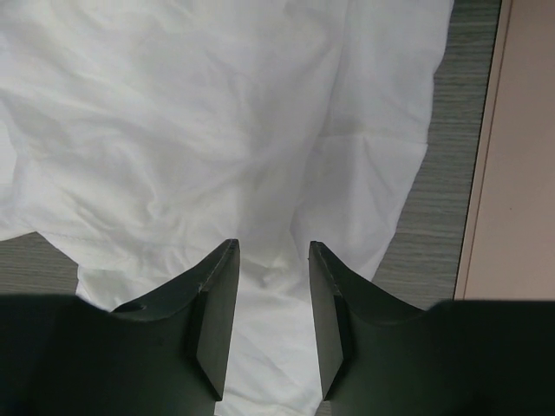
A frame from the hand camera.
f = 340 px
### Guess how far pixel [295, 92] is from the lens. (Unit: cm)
15.3 centimeters

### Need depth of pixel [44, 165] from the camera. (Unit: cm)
15.7 centimeters

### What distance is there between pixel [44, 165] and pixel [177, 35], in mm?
86 millimeters

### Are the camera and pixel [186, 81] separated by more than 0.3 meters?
No

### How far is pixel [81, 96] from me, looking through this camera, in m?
0.169 meters

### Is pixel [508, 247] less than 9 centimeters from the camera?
No

